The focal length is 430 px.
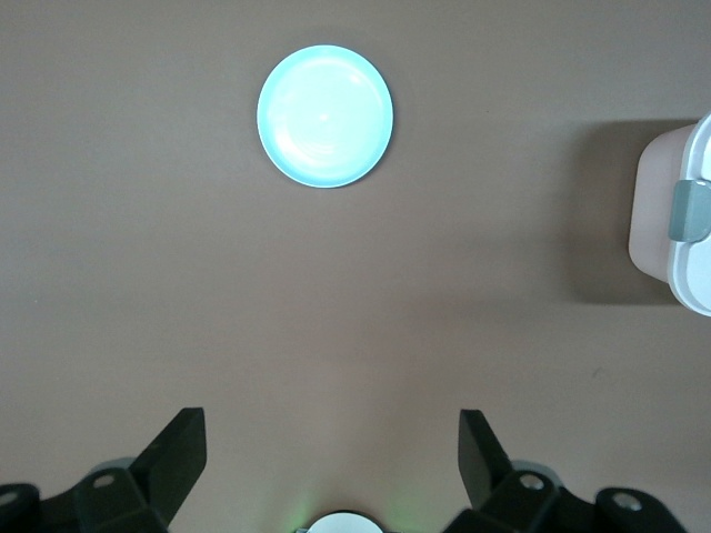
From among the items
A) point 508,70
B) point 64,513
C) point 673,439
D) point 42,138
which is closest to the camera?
point 64,513

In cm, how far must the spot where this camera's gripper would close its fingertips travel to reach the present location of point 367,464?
59.6

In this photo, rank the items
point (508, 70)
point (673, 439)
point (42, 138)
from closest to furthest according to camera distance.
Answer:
point (508, 70) → point (42, 138) → point (673, 439)

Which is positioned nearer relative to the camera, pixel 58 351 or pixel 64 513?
pixel 64 513

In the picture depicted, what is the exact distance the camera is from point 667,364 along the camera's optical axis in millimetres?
643

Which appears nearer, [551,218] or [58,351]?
[551,218]

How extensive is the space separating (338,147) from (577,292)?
1.329 feet

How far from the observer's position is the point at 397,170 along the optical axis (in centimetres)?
60.7

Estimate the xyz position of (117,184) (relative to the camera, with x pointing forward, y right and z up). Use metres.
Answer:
(0.631, -0.357, 0.128)

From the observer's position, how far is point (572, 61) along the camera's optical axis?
567 millimetres

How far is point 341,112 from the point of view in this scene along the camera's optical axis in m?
0.59

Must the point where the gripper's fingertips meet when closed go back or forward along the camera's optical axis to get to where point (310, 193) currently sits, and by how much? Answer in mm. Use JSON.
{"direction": "forward", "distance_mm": 455}

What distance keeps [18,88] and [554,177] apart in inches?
30.33

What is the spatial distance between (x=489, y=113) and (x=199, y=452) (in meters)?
0.57

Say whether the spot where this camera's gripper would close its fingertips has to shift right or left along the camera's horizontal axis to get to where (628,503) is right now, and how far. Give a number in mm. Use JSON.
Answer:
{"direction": "right", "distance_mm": 70}

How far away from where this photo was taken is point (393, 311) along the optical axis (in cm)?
64.8

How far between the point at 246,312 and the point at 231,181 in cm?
19.7

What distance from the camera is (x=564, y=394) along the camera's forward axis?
66.1cm

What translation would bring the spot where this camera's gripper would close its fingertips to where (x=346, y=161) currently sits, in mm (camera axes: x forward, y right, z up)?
(437, -8, 215)

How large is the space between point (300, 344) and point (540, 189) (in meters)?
0.42

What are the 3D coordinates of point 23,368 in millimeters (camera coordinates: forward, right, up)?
(699, -549, -159)

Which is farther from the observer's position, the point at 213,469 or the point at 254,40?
the point at 213,469

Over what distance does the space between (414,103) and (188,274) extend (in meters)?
0.41

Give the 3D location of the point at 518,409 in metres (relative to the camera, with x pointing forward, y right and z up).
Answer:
(0.670, 0.249, -0.216)

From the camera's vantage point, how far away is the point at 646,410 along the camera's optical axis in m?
0.66

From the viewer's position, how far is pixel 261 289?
0.65 metres

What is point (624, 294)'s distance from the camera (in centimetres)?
62.5
